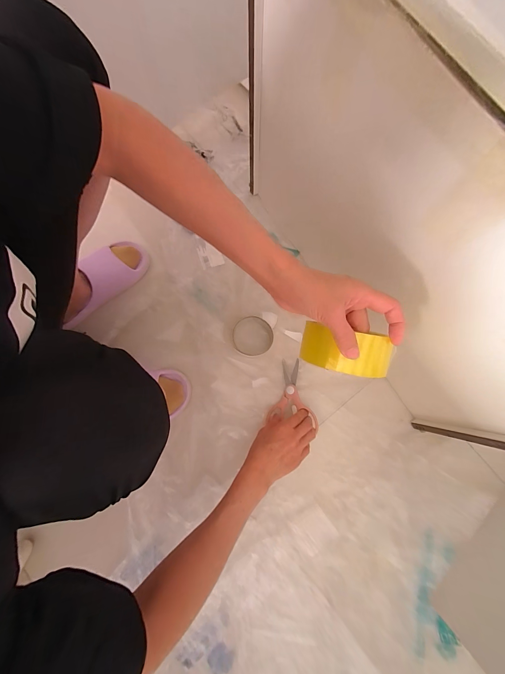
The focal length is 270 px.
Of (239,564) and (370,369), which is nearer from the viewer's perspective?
(370,369)

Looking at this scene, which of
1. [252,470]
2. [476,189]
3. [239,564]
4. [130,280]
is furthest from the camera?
[130,280]

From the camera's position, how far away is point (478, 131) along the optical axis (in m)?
0.184

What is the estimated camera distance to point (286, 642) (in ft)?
1.396

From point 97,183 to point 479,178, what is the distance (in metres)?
0.402

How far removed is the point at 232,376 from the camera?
0.505m

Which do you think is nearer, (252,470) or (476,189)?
(476,189)

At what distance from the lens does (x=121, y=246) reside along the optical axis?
561 millimetres

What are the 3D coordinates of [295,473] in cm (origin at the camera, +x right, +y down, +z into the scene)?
(7.9, 25.0, 48.9)

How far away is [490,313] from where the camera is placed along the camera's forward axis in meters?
0.258

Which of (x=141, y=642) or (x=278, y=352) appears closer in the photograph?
(x=141, y=642)

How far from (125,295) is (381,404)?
55.7 cm

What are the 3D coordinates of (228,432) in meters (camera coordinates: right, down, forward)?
(-0.046, 0.181, 0.505)

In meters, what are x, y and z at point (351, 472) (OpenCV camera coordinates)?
(0.179, 0.243, 0.477)

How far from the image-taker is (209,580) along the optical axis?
0.297 metres

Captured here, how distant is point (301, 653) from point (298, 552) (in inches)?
5.40

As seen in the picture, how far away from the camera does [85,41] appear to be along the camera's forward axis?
0.897 ft

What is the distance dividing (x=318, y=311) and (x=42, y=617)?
33.1cm

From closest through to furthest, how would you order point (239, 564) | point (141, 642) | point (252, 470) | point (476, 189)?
point (476, 189) → point (141, 642) → point (252, 470) → point (239, 564)

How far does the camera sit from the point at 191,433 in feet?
1.644

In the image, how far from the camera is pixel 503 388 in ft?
0.975

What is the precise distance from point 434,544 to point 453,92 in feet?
1.955

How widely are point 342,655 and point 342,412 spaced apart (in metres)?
0.367
